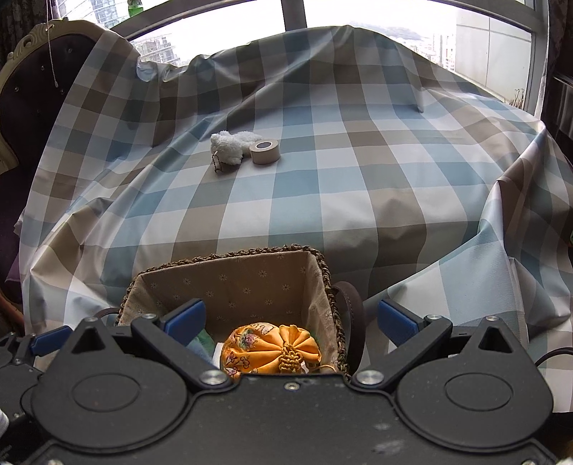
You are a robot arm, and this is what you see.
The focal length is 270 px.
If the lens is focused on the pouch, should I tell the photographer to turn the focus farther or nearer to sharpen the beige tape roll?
farther

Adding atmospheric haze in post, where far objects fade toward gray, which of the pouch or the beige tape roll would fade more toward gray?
the beige tape roll

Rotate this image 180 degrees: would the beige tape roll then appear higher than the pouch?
no

